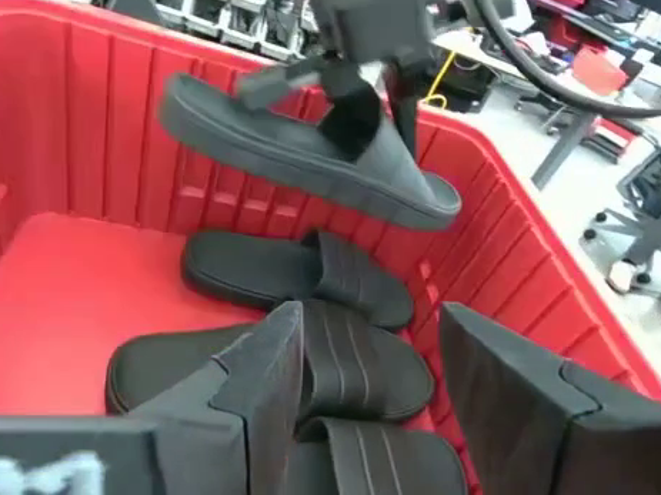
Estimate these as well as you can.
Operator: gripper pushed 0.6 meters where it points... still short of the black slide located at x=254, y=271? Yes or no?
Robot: No.
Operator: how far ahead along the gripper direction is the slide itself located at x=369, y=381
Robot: About 20.5 centimeters along the axis.
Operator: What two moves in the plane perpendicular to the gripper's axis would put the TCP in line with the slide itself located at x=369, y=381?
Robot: Shift 2.4 centimeters to the right and 17.5 centimeters down.
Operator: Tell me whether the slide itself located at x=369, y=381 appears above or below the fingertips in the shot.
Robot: In the shot, the slide itself located at x=369, y=381 is below the fingertips.
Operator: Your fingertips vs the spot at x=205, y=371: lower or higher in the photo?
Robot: In the photo, the fingertips appear higher than the spot at x=205, y=371.
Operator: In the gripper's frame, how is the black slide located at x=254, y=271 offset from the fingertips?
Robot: The hand-frame displacement from the fingertips to the black slide located at x=254, y=271 is 7.8 centimeters to the left, 12.7 centimeters down and 30.8 centimeters forward.
